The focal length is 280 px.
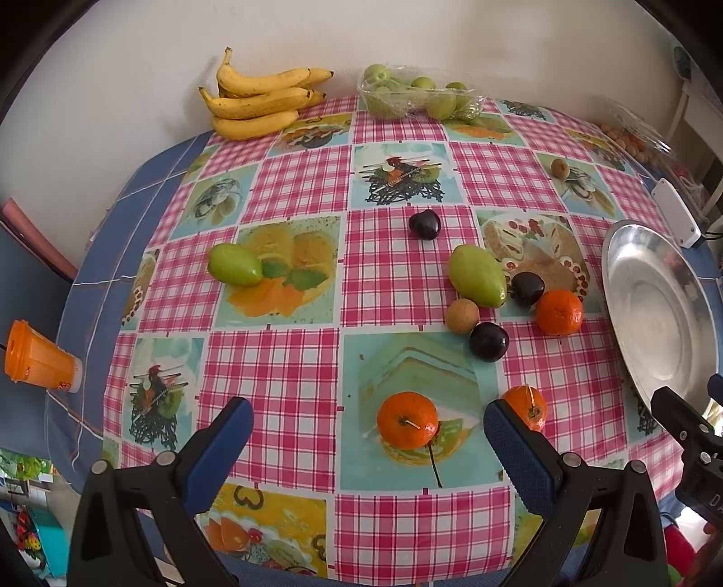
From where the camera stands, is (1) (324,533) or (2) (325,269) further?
(2) (325,269)

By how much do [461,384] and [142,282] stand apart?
0.377 m

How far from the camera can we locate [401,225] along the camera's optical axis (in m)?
0.245

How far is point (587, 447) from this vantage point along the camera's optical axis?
0.147 meters

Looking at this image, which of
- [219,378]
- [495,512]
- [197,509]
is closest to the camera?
[197,509]

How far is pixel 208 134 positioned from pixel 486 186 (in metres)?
0.549

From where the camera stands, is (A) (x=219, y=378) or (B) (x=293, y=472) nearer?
(B) (x=293, y=472)

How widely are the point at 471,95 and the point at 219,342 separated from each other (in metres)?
0.427

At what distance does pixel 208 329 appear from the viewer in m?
0.227

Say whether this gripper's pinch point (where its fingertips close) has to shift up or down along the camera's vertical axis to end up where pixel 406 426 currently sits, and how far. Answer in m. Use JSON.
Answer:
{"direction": "down", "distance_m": 0.028}

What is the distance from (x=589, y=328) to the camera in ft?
0.609

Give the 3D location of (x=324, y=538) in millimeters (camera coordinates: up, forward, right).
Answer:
(-155, 148, -29)

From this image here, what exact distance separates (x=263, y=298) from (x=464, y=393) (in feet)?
0.598

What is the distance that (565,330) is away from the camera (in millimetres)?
162

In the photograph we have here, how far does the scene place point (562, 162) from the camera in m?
0.239

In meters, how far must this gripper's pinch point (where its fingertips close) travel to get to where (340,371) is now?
0.071

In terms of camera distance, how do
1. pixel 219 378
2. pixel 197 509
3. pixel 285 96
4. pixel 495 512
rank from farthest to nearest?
pixel 285 96 → pixel 219 378 → pixel 495 512 → pixel 197 509

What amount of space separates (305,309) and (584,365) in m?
0.240

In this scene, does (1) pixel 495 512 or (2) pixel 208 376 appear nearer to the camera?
(1) pixel 495 512

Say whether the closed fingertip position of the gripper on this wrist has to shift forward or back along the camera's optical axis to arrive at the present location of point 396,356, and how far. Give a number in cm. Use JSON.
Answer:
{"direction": "forward", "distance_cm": 6.8}

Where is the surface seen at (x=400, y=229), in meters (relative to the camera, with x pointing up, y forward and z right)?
(0.081, 0.244, 0.031)

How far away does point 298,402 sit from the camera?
19.3 centimetres

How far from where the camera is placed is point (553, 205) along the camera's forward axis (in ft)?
0.788

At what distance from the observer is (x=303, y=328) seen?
8.53 inches

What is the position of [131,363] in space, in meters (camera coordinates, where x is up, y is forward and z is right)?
(-0.051, 0.224, -0.262)

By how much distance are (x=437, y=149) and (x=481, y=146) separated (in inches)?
2.51

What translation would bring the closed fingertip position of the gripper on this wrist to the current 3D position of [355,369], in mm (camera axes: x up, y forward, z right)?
(-2, 68, -7)
